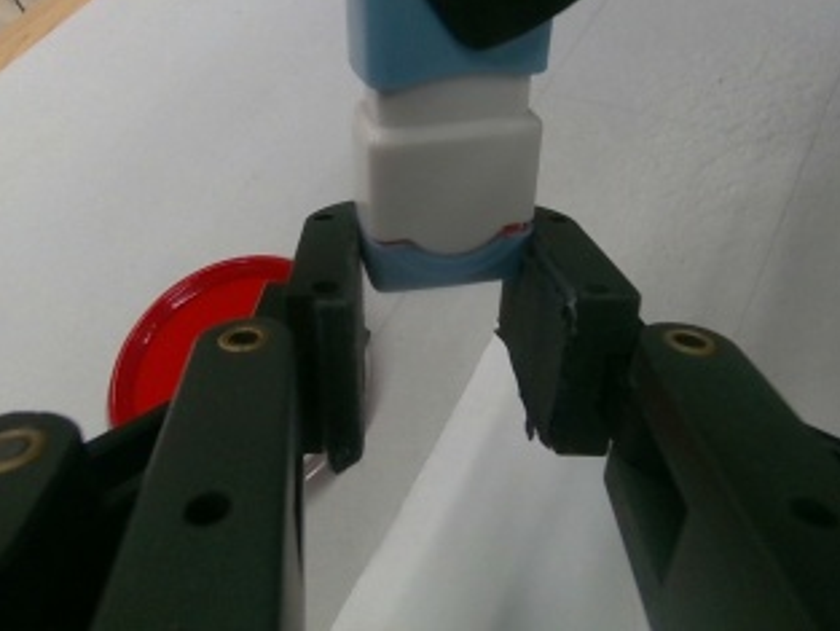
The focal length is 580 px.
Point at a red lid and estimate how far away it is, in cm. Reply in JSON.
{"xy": [216, 299], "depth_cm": 18.7}
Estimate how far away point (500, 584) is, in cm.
13.8
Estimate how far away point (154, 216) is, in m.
0.234
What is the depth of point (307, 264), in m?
0.092
